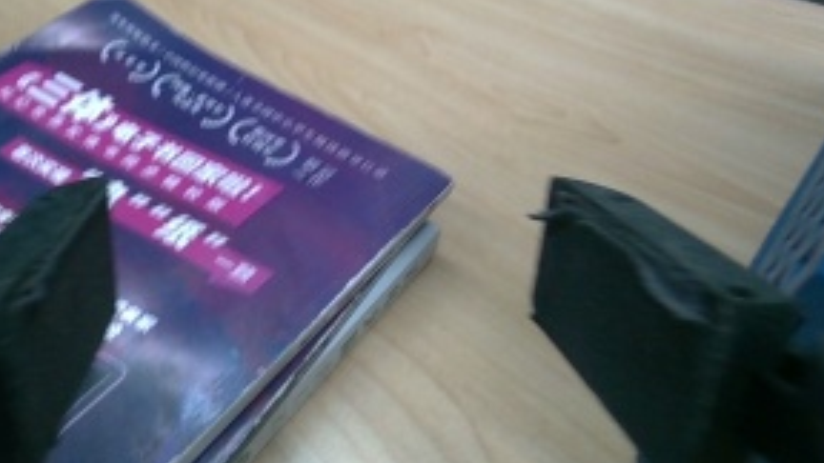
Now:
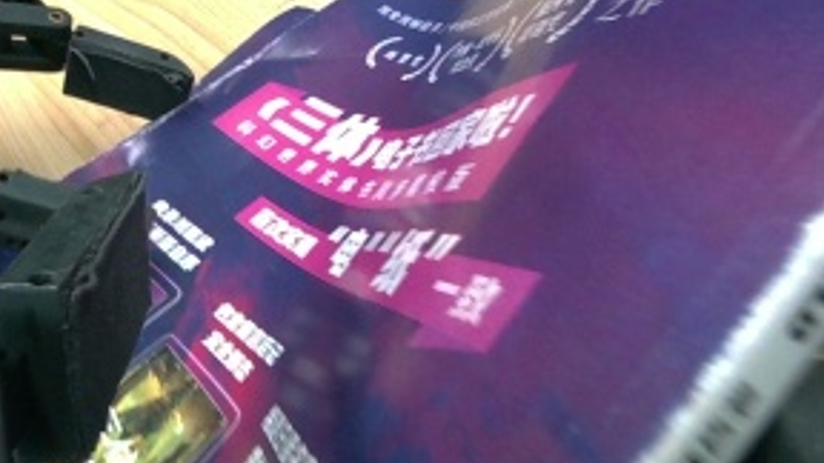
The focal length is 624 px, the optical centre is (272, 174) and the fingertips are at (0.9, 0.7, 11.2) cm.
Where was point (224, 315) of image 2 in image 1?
out of view
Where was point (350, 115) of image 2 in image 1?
[90, 89]
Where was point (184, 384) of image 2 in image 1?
out of view
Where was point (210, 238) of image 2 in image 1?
out of view
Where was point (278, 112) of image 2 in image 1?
[32, 82]
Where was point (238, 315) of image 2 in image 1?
[7, 211]
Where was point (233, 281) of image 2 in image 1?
[0, 191]
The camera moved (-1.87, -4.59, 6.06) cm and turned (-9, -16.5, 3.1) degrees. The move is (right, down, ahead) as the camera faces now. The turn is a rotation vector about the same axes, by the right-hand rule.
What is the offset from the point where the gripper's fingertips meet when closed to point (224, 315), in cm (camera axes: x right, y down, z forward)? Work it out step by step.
Same point in image 1: out of view, so can't triangulate
Estimated depth ~ 15.1 cm
Right of the camera = (x - centre x) * depth / focal length = (224 - 272) * 15.1 / 624 = -1.2 cm
Down from the camera = (y - centre y) * depth / focal length = (315 - 174) * 15.1 / 624 = 3.4 cm
Offset = (right, down, depth) - fingertips = (-1.2, 3.4, 15.1) - (0.9, 0.7, 11.2) = (-2.1, 2.7, 3.9) cm
Between the fingers? no
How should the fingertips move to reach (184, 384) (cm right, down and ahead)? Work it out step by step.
Same point in image 1: out of view, so can't triangulate
Estimated depth ~ 14.4 cm
Right of the camera = (x - centre x) * depth / focal length = (184 - 272) * 14.4 / 624 = -2.0 cm
Down from the camera = (y - centre y) * depth / focal length = (384 - 174) * 14.4 / 624 = 4.8 cm
Offset = (right, down, depth) - fingertips = (-2.0, 4.8, 14.4) - (0.9, 0.7, 11.2) = (-2.9, 4.1, 3.2) cm
Between the fingers? no
